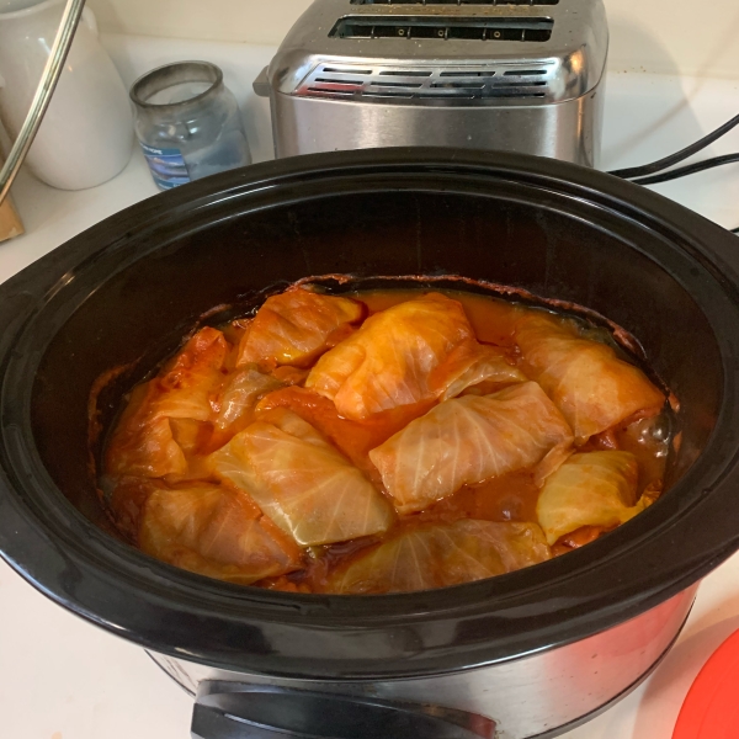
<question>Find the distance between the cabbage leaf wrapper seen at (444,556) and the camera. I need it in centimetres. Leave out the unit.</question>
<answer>51.9</answer>
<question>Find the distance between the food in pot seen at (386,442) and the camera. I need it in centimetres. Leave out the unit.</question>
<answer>57.3</answer>
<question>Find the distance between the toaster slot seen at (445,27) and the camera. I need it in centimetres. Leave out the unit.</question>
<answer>65.8</answer>
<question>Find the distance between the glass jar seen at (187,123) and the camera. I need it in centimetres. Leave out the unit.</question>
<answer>77.1</answer>
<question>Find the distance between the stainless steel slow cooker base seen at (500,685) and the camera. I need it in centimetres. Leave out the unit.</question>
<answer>45.4</answer>
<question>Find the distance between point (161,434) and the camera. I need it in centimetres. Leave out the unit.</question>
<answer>60.0</answer>
